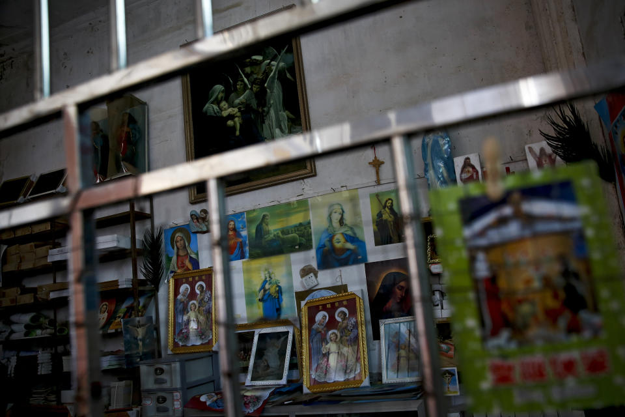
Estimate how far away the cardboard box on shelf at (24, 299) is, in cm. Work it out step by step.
Endpoints: (16, 300), (34, 298)
Actual size ≈ 18.1 cm
Size in pixels = √((34 - 16)² + (300 - 298)²) = 18 px
Focal length ≈ 490 px
Distance from the camera = focal length · actual size / size in pixels = 490 · 18.1 / 18 = 492.7 cm
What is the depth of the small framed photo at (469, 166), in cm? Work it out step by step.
Endpoints: (464, 155), (469, 182)
Actual size ≈ 19.6 cm
Size in pixels = √((469 - 464)² + (182 - 155)²) = 27 px
Distance from the camera = focal length · actual size / size in pixels = 490 · 19.6 / 27 = 355.7 cm
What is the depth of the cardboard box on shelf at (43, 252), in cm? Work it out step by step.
Endpoints: (34, 252), (53, 248)
Actual size ≈ 19.4 cm
Size in pixels = √((53 - 34)² + (252 - 248)²) = 19 px
Distance from the camera = focal length · actual size / size in pixels = 490 · 19.4 / 19 = 500.3 cm
